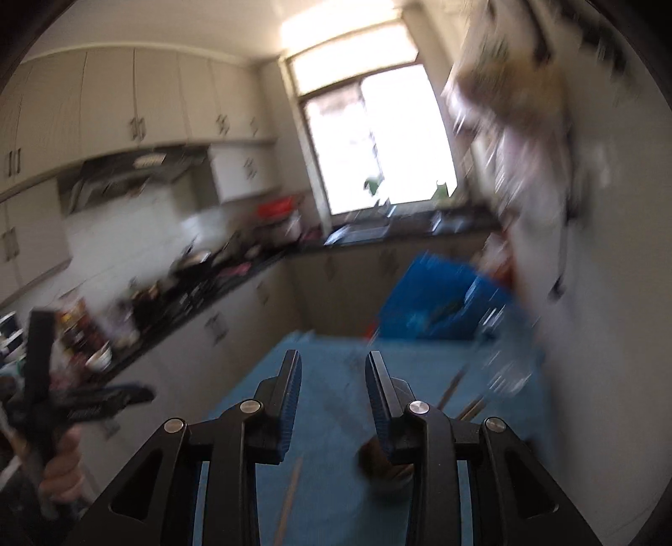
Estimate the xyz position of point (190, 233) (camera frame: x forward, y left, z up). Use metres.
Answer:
(1.676, 1.042, 0.422)

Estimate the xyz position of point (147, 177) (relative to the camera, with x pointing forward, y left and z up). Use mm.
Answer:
(1083, 1045, 643)

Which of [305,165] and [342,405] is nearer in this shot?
[342,405]

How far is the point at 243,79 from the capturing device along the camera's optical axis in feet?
5.095

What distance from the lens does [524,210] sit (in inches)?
18.68

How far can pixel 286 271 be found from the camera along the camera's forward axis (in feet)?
6.028

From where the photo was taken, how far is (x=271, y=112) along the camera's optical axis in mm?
1901

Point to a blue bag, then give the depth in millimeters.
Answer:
(440, 302), 829 millimeters

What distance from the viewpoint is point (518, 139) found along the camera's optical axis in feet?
1.145

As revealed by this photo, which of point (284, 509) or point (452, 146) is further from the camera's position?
point (452, 146)

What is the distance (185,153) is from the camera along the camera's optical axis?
3.692ft

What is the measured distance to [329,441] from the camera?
0.411 m

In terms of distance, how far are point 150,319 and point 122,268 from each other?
441 mm

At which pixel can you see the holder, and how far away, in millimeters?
[378, 461], 271 millimeters

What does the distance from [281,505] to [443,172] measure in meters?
2.091

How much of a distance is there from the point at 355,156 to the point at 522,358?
2.012 metres

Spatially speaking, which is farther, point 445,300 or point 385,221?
point 385,221

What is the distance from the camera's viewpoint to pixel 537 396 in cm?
33.8

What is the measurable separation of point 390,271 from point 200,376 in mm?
1237
